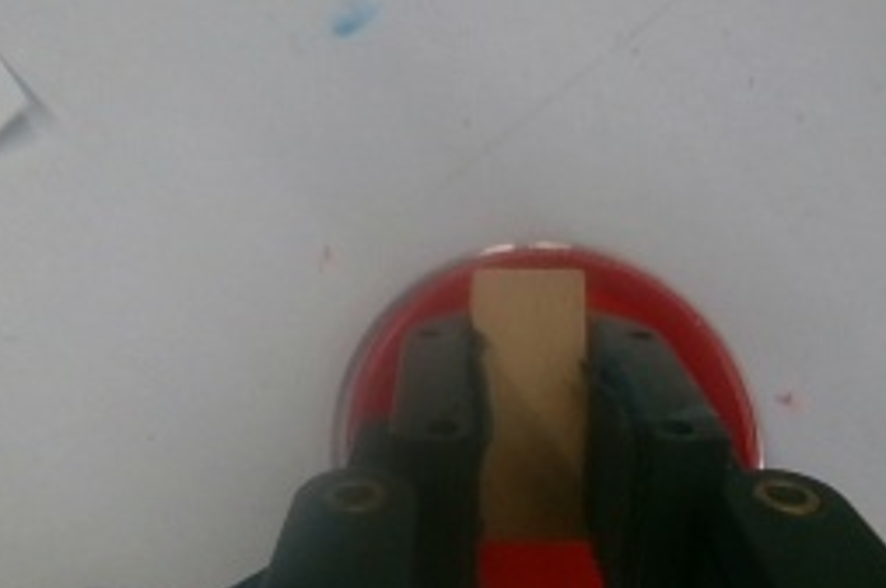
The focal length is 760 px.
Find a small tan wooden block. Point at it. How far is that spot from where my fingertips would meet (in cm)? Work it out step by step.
Where the fingertips would meet: pixel (524, 400), depth ≈ 11.2 cm
Small tan wooden block: pixel (530, 323), depth ≈ 10.2 cm
Ahead = object depth − fingertip depth = 10.2 − 11.2 = -1.0 cm
Right of the fingertips ≈ 0.0 cm
Down from the fingertips ≈ -1.1 cm
Distance = √(ahead² + right² + down²) = √((-1.0)² + 0.0² + (-1.1)²) = 1.5 cm
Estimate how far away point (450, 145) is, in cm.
17.1
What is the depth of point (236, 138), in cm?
16.7
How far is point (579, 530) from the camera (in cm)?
9.5
